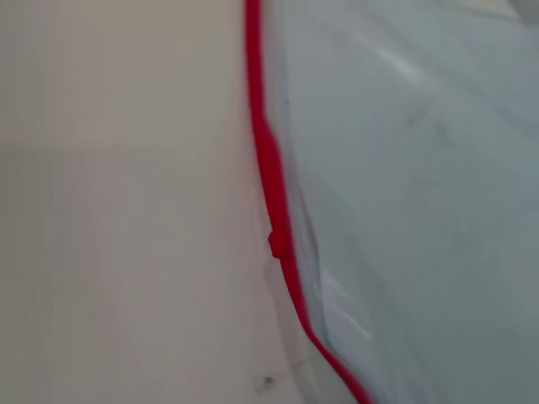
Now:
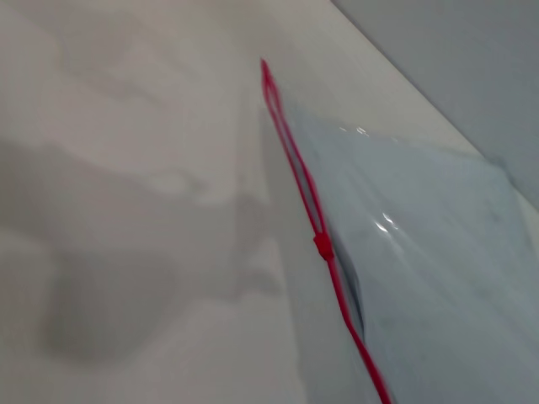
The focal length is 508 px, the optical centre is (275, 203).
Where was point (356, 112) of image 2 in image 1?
out of view
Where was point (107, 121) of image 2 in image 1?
out of view
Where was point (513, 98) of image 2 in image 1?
out of view
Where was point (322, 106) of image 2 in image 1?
out of view
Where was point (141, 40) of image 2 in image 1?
out of view
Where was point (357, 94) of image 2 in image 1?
out of view
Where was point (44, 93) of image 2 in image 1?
out of view
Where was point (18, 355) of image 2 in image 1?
out of view
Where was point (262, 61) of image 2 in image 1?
out of view
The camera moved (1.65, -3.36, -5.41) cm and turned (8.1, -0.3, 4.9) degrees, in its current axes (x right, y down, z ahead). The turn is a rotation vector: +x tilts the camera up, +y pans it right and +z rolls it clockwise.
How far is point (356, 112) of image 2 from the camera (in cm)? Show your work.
Same point in image 1: out of view, so can't triangulate
Estimated depth ≈ 42.7 cm
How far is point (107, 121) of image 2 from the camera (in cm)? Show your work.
Same point in image 1: out of view, so can't triangulate
Estimated depth ≈ 35.5 cm
